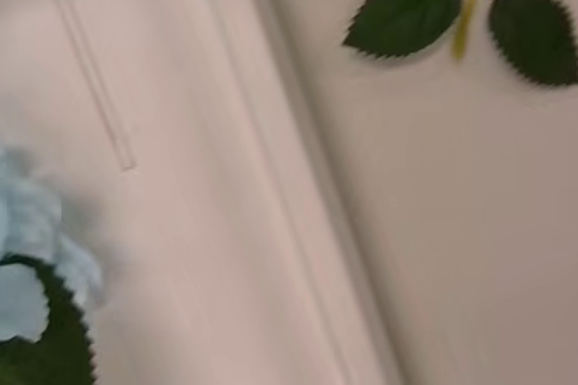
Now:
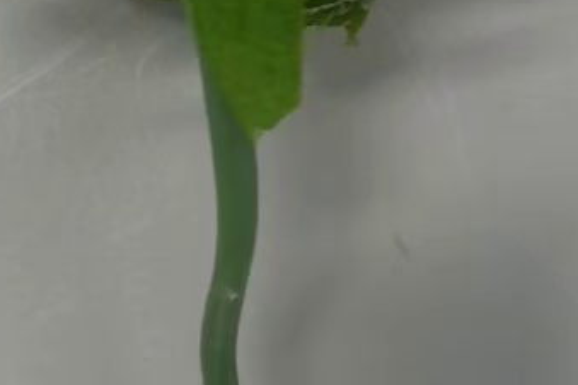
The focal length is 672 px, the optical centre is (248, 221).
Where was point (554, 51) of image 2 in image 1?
out of view
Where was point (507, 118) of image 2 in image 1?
out of view
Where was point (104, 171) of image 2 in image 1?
out of view
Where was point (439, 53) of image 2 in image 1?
out of view
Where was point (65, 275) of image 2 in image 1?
out of view
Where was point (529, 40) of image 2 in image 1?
out of view
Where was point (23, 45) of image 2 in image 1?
out of view
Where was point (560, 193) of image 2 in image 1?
out of view
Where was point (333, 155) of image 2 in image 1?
out of view
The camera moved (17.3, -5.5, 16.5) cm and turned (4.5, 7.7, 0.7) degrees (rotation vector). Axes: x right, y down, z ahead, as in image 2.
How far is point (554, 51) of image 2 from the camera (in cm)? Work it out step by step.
Same point in image 1: out of view, so can't triangulate
Depth by eye ≈ 10.4 cm
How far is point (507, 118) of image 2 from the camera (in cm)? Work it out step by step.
Same point in image 1: out of view, so can't triangulate
Depth by eye ≈ 10.5 cm
